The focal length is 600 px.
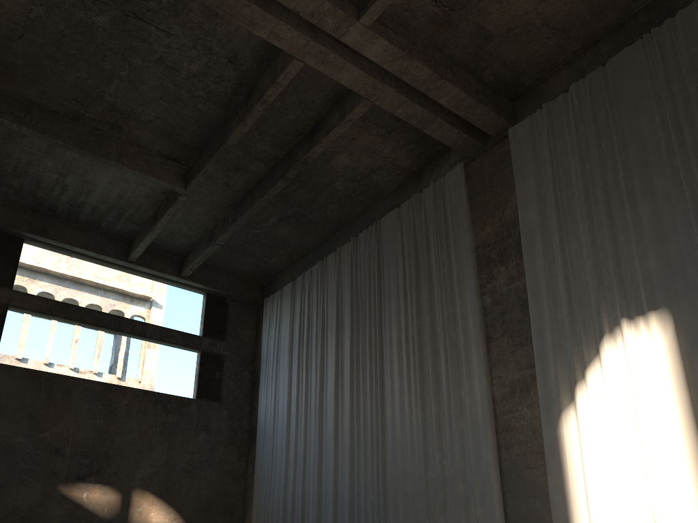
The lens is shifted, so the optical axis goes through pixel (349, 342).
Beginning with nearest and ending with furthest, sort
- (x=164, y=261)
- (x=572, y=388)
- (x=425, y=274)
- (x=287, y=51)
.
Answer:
(x=572, y=388) < (x=287, y=51) < (x=425, y=274) < (x=164, y=261)

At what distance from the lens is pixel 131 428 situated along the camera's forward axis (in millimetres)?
14503

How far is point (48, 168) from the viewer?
12810 millimetres

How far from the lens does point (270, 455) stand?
48.7ft

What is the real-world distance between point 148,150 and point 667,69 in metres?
9.42

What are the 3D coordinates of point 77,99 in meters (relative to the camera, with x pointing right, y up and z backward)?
(-4.98, 4.45, -10.98)

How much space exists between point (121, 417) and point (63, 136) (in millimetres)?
6517

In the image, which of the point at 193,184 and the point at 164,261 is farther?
the point at 164,261

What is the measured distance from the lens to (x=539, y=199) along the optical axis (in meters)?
9.77

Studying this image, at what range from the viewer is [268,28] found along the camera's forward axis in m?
8.93

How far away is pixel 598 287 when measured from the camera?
27.9 ft

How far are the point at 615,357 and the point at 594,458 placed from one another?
4.57 feet

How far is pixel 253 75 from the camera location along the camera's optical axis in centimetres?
1045

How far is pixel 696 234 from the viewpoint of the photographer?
751 centimetres

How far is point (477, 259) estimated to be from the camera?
35.6 feet

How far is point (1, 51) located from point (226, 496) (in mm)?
10735

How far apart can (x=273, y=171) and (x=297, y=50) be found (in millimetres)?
3607

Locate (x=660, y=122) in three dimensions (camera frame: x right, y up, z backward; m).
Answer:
(4.33, 3.07, -8.33)

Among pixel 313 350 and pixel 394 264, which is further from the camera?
pixel 313 350

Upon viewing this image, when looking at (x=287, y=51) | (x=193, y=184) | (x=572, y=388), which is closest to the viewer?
(x=572, y=388)

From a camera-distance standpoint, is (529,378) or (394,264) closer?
(529,378)

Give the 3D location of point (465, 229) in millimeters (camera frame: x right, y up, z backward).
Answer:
(2145, 2080, -11056)

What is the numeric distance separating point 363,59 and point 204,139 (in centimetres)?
386
